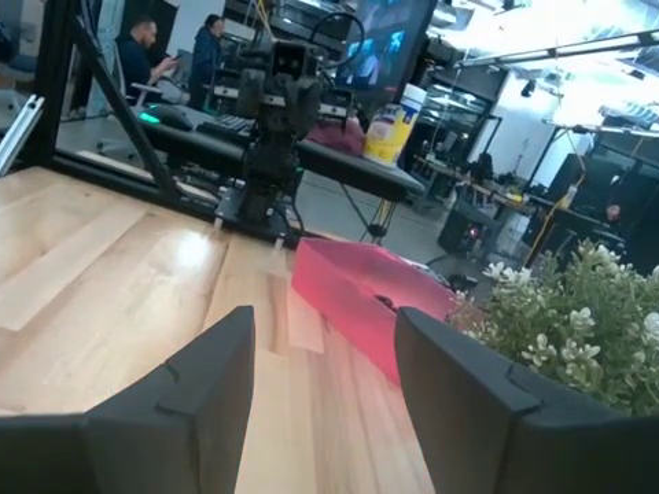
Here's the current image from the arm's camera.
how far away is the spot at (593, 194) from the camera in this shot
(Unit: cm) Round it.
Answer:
I'd estimate 498 cm.
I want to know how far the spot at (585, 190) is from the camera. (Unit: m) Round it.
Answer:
It's roughly 4.98 m from the lens.
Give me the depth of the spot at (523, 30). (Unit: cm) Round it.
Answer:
Depth: 477 cm.
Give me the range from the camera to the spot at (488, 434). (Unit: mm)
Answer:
70 mm, roughly.
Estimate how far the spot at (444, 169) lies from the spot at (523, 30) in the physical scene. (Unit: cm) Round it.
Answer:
The distance is about 158 cm.
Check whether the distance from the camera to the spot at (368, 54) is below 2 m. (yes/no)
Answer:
Yes.
